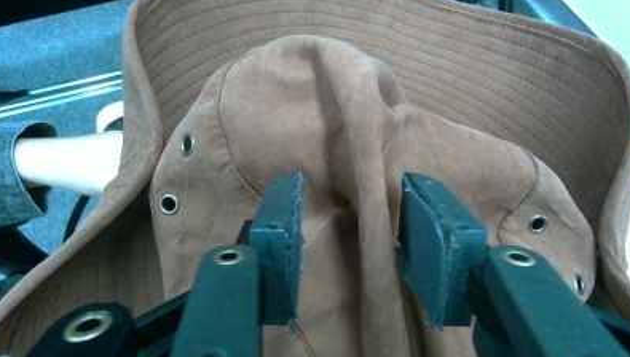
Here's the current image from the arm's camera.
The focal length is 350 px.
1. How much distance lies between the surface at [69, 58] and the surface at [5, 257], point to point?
Going straight from the surface at [69, 58] to the surface at [5, 257] covers 45.5 in.
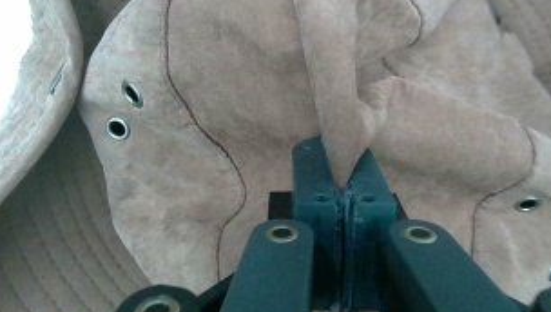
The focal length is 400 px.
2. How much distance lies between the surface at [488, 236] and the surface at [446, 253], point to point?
Going straight from the surface at [488, 236] to the surface at [446, 253] covers 3.7 in.
